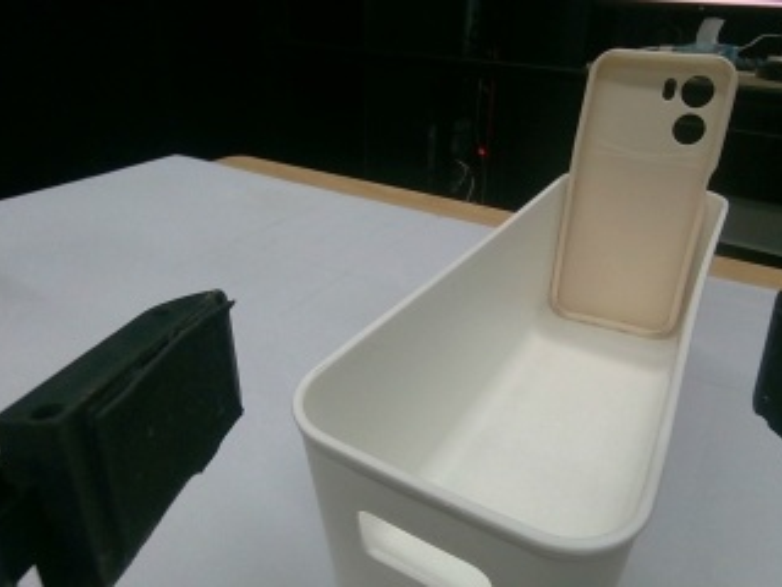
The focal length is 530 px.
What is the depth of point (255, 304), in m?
0.372
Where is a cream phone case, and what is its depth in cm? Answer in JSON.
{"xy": [658, 94], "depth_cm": 31.3}
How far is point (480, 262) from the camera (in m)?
0.244
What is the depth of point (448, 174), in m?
2.134
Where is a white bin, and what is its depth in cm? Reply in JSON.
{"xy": [485, 414], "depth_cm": 28.0}
